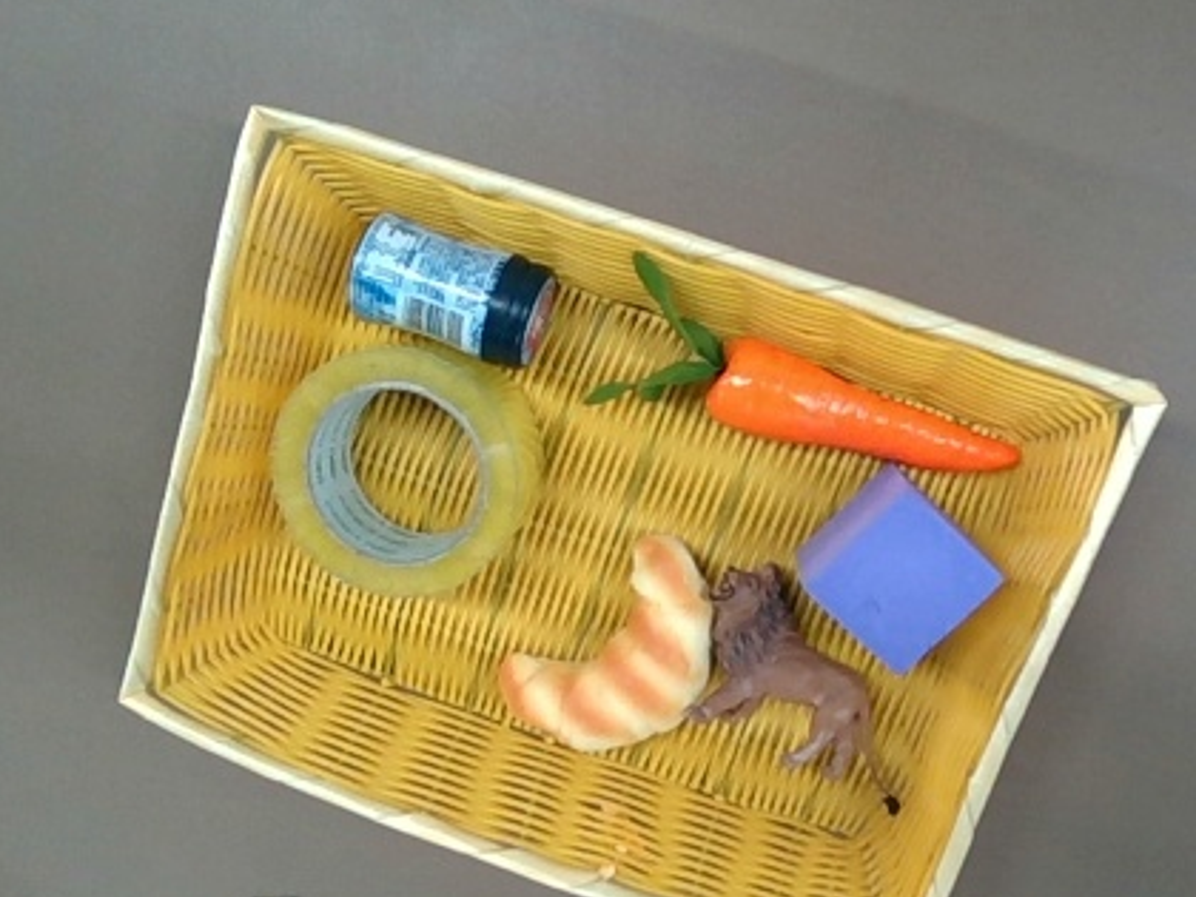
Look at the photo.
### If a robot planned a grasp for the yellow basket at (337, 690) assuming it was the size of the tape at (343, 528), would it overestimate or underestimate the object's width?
Underestimate

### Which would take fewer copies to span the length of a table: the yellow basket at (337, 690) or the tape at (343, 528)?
The yellow basket

